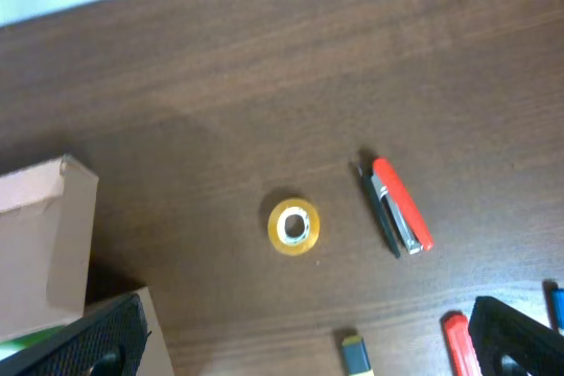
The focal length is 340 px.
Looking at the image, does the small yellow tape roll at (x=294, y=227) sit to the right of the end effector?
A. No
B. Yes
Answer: A. No
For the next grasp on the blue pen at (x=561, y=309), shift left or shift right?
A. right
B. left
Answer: A. right
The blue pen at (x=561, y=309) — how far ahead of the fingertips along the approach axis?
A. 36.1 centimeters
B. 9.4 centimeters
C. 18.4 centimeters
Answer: C. 18.4 centimeters
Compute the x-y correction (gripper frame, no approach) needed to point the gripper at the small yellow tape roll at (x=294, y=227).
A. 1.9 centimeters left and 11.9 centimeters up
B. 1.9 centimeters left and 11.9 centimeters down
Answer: B. 1.9 centimeters left and 11.9 centimeters down
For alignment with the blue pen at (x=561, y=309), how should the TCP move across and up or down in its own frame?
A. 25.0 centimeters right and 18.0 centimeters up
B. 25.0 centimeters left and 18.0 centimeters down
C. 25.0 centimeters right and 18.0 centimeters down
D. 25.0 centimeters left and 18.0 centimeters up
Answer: C. 25.0 centimeters right and 18.0 centimeters down
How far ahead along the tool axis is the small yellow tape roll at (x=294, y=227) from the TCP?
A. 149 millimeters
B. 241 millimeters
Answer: B. 241 millimeters
